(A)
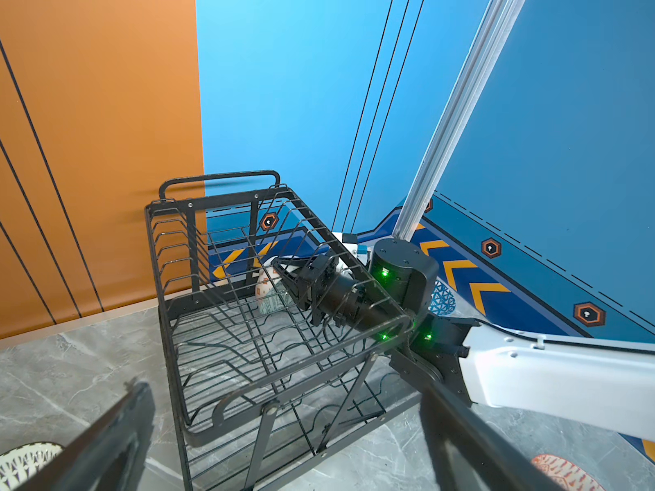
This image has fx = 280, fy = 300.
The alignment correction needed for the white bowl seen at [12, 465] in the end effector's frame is 12 in to the left and 10 in down.
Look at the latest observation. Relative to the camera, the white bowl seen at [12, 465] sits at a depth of 12 in.
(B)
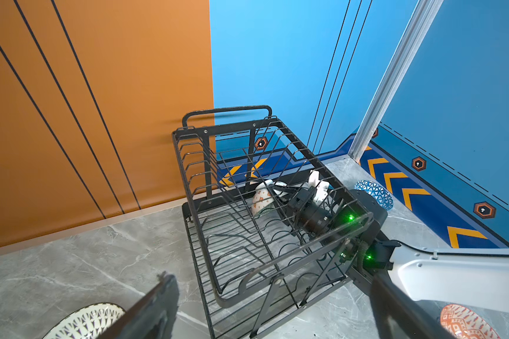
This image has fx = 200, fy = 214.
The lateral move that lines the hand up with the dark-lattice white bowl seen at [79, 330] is 12 in to the left.
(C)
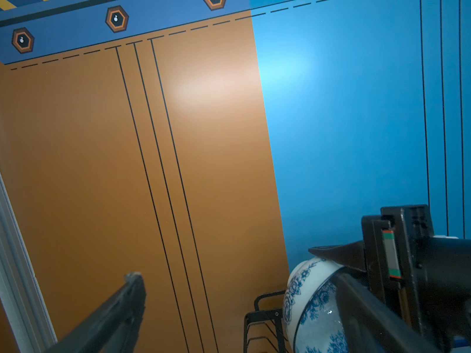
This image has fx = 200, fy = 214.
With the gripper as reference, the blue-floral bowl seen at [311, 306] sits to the right.
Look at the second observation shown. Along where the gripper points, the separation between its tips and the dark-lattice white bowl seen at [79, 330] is 4 in.
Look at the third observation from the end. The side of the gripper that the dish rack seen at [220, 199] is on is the left.
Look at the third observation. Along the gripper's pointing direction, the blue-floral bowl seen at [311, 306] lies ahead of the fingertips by 2 in.
